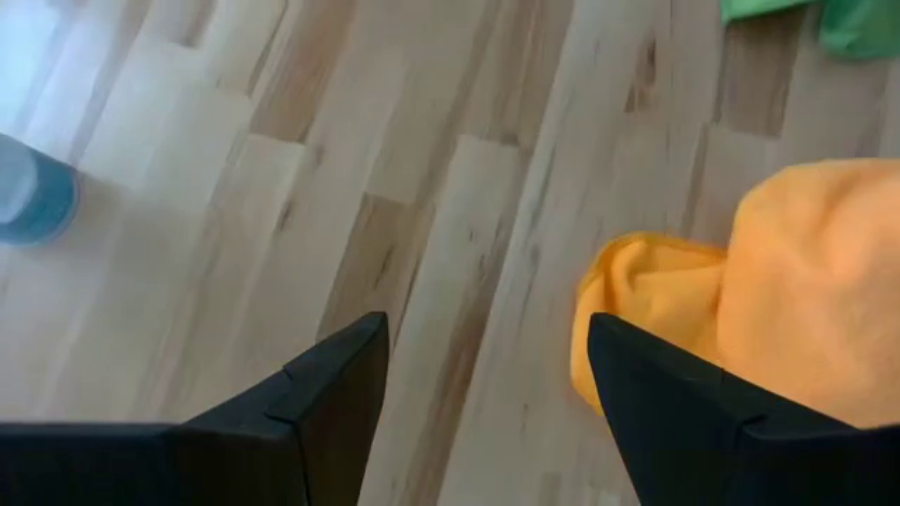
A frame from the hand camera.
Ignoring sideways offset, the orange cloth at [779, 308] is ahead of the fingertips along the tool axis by 88 millimeters.
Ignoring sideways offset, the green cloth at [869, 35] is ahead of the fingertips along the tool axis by 184 millimeters.
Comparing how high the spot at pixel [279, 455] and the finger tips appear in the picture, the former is lower.
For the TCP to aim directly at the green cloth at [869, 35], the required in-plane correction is 221 millimeters right and 85 millimeters up.
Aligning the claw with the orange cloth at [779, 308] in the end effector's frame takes 137 millimeters right and 36 millimeters down.
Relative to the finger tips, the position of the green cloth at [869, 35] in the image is higher.
